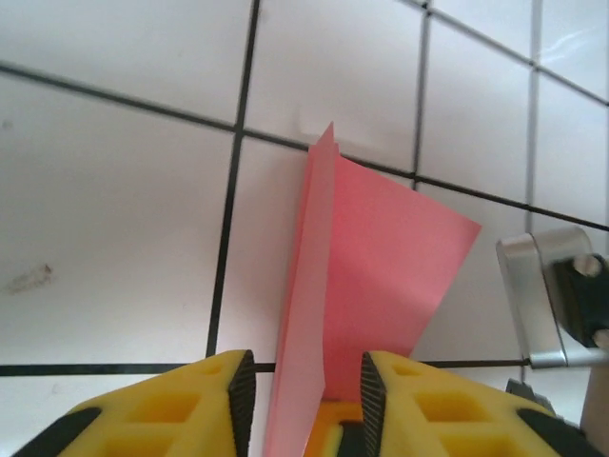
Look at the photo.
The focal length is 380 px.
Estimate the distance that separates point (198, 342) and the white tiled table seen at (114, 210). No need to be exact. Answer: Best guess: 6 cm.
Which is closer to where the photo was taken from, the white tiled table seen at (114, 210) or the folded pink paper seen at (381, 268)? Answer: Closer: the white tiled table
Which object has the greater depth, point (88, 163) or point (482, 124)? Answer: My answer is point (482, 124).
